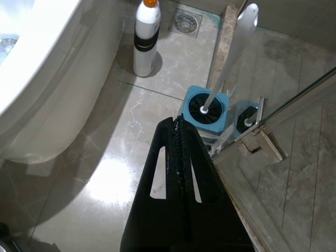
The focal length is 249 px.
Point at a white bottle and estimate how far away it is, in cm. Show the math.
Pixel: (146, 39)
Edge pixels: (133, 37), (157, 39)
Size in pixels = sqrt((157 - 133)^2 + (39 - 37)^2) = 24 px
Real size: about 5.9 cm
Distance from the camera = focal length * real size / size in pixels = 249 * 5.9 / 24 = 61.2 cm
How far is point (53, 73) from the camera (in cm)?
35.2
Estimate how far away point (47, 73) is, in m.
0.33
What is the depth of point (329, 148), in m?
0.72
